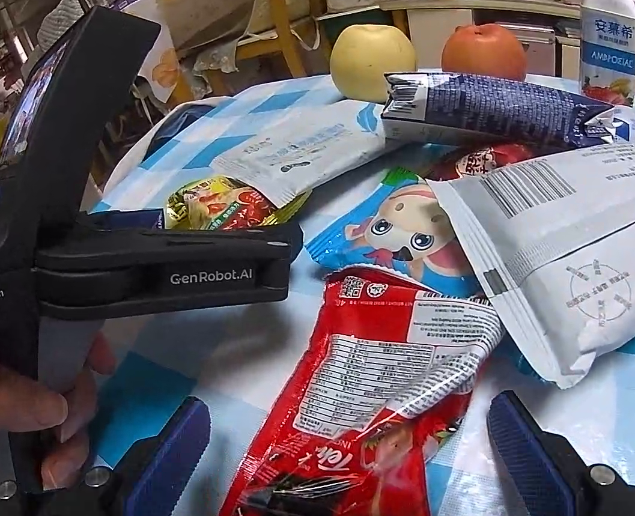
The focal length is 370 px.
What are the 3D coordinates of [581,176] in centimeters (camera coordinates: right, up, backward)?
(10.0, 3.5, -11.3)

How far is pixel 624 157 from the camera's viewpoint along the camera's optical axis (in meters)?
0.12

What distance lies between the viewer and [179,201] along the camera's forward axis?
208 mm

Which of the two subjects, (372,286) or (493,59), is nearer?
(372,286)

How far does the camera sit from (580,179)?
0.367 ft

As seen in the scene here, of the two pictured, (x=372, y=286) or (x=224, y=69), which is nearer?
(x=372, y=286)

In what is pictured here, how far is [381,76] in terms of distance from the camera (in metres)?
0.28

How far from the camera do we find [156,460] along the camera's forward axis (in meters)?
0.07

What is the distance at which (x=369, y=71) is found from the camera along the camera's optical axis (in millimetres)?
281

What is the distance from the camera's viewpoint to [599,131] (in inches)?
5.73

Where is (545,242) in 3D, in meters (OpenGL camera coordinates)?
(0.073, 0.007, -0.102)

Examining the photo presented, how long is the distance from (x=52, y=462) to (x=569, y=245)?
21.3cm

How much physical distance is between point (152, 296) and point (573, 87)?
394mm

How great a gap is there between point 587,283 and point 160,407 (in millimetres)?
173

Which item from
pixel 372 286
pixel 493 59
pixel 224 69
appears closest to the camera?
pixel 372 286

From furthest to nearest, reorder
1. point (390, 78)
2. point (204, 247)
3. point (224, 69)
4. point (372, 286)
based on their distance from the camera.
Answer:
point (224, 69), point (390, 78), point (372, 286), point (204, 247)

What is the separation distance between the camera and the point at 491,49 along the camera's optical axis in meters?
0.24

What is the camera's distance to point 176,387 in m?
0.15

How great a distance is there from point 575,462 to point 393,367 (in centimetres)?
6.4

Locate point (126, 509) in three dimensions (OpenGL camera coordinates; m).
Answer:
(-0.042, -0.051, -0.057)

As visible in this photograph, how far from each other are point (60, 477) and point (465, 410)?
0.16 meters

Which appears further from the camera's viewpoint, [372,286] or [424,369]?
[372,286]

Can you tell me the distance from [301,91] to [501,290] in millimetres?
373
